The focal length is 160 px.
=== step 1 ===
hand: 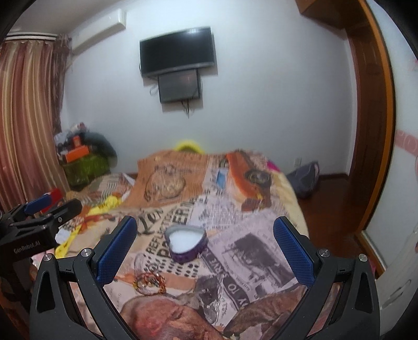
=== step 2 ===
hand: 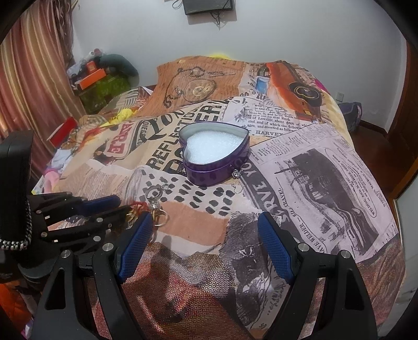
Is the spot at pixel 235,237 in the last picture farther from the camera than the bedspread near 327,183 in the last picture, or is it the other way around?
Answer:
The bedspread near 327,183 in the last picture.
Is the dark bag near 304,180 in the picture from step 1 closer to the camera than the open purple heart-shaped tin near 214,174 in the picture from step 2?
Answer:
No.
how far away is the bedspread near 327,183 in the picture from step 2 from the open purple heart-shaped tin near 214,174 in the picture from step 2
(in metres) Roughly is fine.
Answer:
0.15 meters.
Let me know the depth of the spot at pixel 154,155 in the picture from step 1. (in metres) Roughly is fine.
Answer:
0.92 meters.
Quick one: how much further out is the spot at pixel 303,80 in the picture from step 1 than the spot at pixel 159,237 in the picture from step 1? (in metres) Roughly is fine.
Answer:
0.84 meters.
